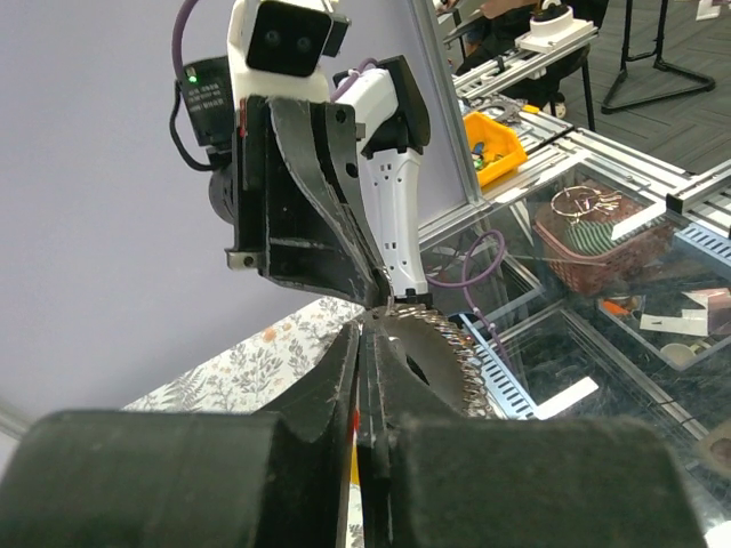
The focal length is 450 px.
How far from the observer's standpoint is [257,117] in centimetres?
23.4

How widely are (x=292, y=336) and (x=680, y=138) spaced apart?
2.154m

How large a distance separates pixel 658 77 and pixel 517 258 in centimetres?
245.3

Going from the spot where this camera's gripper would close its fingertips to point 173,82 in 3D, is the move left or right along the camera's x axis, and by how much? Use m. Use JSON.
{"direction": "left", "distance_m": 0.284}

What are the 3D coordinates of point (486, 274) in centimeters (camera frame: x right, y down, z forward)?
(20.1, -0.9, 75.6)

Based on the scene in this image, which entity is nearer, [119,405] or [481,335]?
[481,335]

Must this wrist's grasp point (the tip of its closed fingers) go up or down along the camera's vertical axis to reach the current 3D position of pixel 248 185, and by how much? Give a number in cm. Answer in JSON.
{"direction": "up", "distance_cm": 6.9}

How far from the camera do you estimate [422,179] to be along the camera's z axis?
0.878 m

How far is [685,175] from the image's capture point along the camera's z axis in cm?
75.5

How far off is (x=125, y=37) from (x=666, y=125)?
95.43 inches

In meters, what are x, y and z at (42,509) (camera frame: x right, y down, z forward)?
(-0.022, 0.015, 0.029)

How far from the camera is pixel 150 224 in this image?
0.755 metres

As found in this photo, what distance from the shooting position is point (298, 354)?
80.3 centimetres

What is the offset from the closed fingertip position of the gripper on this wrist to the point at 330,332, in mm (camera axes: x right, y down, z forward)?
(-64, 78, 661)

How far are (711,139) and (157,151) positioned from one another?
2319mm

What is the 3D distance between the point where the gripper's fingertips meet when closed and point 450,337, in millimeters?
53

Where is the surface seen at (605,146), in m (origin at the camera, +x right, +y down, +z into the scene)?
(0.482, -0.270, 0.892)

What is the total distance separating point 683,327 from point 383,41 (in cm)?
60.6

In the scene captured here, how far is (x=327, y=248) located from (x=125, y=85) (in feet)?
1.935

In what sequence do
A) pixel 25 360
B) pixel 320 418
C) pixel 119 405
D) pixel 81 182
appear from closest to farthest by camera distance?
pixel 320 418
pixel 81 182
pixel 25 360
pixel 119 405

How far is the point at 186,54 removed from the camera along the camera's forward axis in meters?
0.634

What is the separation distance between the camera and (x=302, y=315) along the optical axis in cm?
87.6

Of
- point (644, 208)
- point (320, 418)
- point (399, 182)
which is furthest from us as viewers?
point (644, 208)

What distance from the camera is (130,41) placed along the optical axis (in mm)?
607

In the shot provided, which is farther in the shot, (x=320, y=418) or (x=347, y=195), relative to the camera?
(x=347, y=195)

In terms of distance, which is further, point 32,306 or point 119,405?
point 119,405

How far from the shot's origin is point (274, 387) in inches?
30.23
